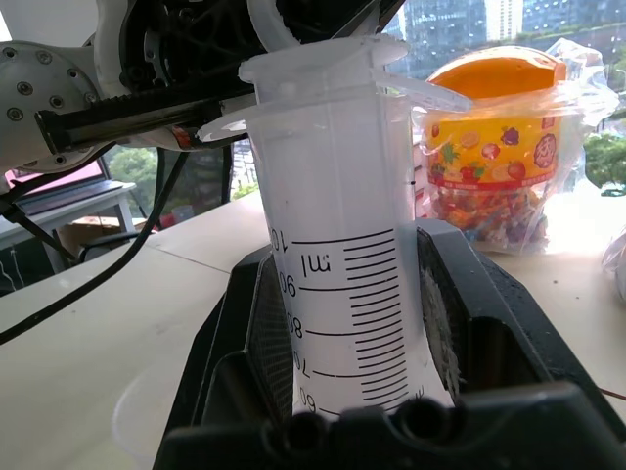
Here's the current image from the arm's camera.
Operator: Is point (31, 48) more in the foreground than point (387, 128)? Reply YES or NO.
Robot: NO
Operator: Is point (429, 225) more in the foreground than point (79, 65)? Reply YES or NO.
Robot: YES
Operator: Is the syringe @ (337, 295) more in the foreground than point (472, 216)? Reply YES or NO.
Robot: YES
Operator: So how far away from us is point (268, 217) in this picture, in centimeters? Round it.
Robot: 9cm
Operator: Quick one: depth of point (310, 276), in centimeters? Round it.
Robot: 8cm
